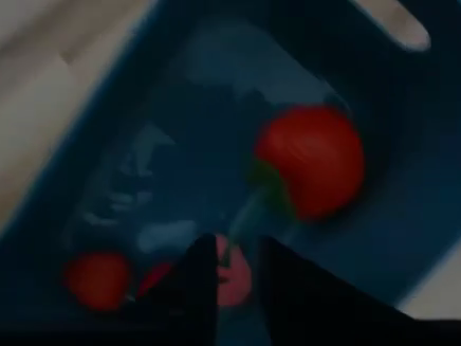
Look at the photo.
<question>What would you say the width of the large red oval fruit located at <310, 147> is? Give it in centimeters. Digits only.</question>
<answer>2.9</answer>
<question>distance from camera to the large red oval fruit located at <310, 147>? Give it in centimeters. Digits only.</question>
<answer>11.1</answer>
